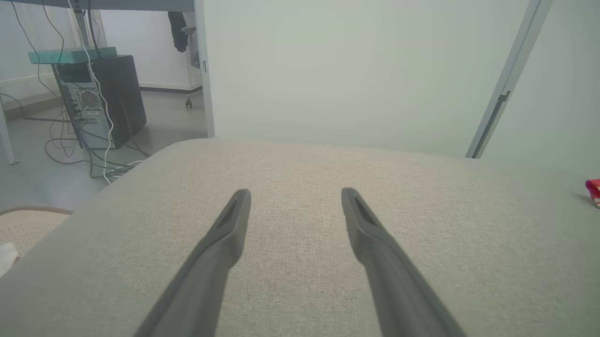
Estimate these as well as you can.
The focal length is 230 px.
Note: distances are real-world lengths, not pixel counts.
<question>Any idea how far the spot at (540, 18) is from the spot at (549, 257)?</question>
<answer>approx. 78.1 centimetres</answer>
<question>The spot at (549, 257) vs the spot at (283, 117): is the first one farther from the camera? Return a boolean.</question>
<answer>false</answer>
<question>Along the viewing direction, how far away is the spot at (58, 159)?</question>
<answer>approx. 117.8 centimetres</answer>
